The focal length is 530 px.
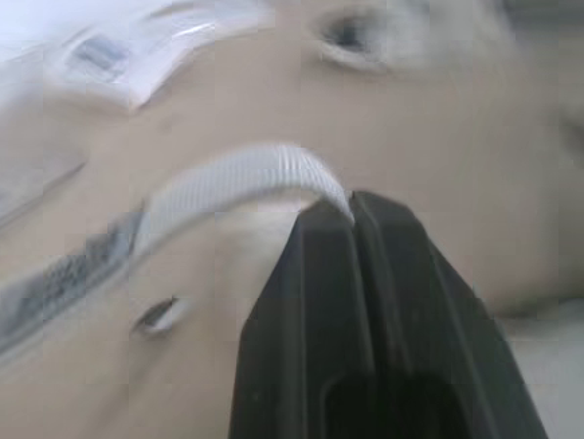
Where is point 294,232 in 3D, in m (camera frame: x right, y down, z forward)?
(0.001, 0.002, 0.079)

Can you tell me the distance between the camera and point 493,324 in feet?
0.214

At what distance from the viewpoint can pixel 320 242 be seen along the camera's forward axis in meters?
0.074

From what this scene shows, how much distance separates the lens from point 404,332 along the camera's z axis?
62 millimetres

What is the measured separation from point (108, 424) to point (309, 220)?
176 millimetres

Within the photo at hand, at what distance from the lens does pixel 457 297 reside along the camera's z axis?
6.6 cm

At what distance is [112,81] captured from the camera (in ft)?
1.663

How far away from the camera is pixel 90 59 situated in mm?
551

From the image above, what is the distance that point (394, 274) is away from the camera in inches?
2.69

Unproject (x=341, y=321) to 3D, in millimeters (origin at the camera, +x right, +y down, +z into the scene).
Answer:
(6, 12, 63)

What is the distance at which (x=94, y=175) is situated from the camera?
410 millimetres

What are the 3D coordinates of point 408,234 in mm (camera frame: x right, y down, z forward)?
(16, 2, 74)

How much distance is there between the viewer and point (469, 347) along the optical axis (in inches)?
2.40

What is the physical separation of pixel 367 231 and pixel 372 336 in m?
0.018

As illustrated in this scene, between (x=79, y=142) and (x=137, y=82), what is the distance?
0.081 m
